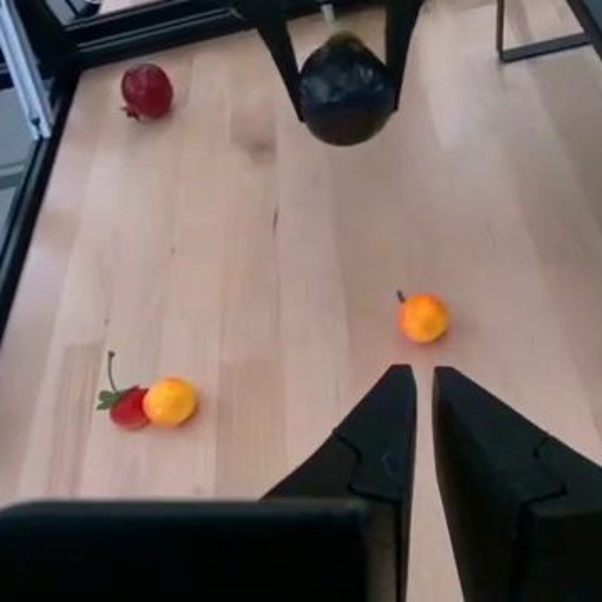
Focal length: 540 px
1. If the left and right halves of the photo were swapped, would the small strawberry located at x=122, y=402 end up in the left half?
no
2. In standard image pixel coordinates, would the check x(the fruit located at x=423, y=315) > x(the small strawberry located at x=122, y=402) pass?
yes
